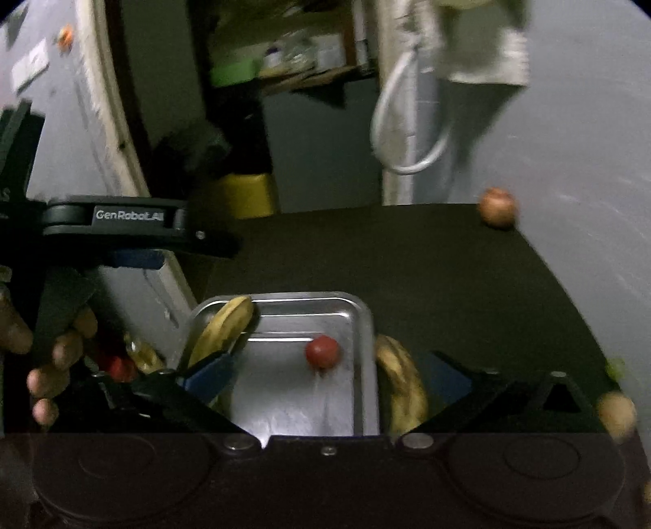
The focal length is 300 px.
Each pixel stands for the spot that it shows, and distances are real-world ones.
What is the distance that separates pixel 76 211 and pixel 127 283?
38.27 inches

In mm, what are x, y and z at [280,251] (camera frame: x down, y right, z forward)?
(-38, -70, 428)

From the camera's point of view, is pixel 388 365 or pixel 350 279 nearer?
pixel 388 365

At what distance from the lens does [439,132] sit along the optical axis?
0.634 metres

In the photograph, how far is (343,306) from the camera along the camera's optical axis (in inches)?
12.98

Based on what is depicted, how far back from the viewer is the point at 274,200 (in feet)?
5.720

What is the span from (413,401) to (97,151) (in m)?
0.893

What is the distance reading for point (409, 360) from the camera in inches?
9.87

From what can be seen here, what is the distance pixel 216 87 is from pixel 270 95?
0.953 metres

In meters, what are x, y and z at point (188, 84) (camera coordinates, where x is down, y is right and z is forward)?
(-1.171, -0.857, 1.417)

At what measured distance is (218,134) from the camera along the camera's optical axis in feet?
4.581

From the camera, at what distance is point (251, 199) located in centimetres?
163.7

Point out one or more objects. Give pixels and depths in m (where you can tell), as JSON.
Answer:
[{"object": "red fruit", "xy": [323, 351], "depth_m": 0.272}, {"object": "tray", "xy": [363, 315], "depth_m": 0.310}, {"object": "round brownish fruit", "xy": [497, 207], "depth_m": 0.408}, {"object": "tan round fruit", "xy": [616, 411]}]

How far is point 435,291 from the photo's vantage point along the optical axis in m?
0.350

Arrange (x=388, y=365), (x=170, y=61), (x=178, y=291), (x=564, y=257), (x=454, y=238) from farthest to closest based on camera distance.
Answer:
(x=170, y=61), (x=178, y=291), (x=454, y=238), (x=564, y=257), (x=388, y=365)

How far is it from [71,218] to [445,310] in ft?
1.125

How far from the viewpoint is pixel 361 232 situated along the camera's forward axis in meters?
0.448

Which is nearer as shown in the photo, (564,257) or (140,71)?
(564,257)
